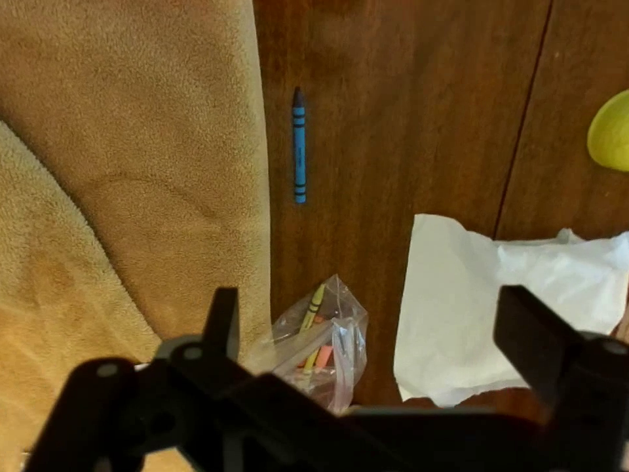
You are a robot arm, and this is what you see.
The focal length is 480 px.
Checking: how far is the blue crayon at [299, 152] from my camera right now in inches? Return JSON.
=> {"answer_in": 13.8}
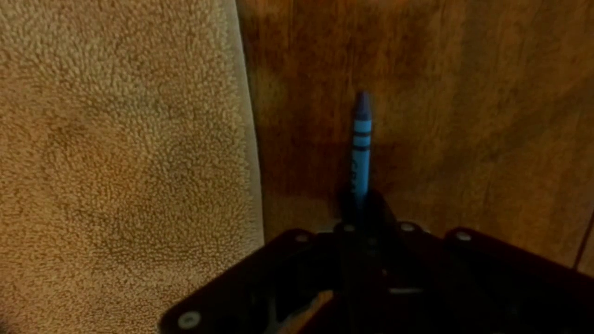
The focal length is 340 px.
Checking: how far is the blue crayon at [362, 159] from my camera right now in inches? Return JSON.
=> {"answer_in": 6.1}
